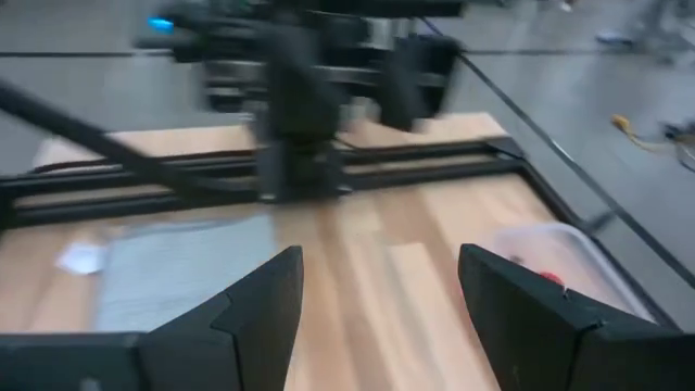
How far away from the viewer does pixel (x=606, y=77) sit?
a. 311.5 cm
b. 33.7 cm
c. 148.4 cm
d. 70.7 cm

a.

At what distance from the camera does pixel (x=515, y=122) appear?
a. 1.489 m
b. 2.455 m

b.

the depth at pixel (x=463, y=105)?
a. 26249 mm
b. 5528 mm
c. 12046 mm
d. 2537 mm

d.

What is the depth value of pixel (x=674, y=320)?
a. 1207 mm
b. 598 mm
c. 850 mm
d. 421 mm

d.

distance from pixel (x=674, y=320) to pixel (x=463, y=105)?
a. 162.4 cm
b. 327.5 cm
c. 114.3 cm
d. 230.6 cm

d.

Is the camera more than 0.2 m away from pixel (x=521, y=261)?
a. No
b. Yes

b.

